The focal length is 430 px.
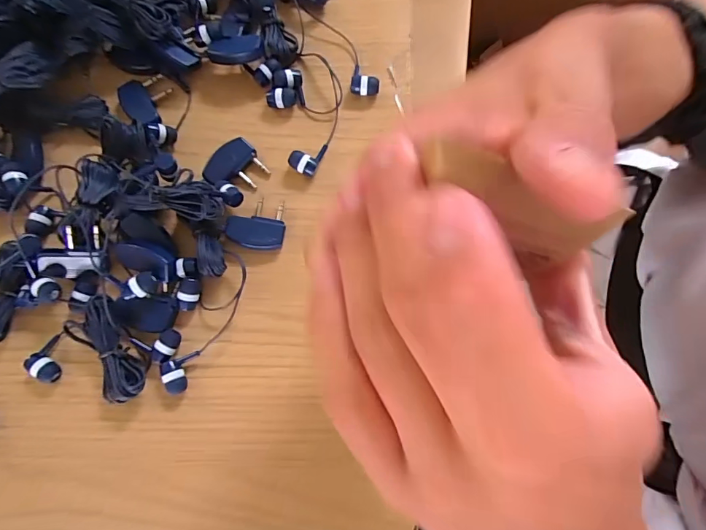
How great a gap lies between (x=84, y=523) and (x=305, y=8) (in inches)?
13.31

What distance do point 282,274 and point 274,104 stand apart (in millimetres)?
112

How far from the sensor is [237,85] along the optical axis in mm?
287

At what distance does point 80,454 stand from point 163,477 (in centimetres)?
4.9

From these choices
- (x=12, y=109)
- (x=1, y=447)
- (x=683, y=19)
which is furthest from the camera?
(x=12, y=109)

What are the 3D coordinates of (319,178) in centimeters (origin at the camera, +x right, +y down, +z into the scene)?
(-2.2, -5.5, 27.1)

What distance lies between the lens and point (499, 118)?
13.1 centimetres

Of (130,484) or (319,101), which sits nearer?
(130,484)

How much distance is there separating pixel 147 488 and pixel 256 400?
0.074 metres

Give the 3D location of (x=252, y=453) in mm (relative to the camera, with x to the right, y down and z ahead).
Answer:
(-55, 104, 235)

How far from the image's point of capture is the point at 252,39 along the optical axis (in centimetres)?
27.1

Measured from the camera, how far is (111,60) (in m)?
0.289

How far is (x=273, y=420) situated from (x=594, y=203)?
20.2 centimetres

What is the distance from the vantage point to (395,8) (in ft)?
0.971

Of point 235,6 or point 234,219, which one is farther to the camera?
point 235,6

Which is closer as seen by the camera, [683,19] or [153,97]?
[683,19]

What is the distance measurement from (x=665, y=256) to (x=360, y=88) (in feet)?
0.708

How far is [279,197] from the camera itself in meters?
0.267

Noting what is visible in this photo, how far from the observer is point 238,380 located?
0.243 meters

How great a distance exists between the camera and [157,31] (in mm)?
261

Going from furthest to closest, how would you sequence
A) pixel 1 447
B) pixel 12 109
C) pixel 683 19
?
pixel 12 109
pixel 1 447
pixel 683 19

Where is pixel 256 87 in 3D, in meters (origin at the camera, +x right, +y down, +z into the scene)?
(-0.065, -0.119, 0.285)

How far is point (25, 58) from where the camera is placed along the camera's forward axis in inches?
9.35
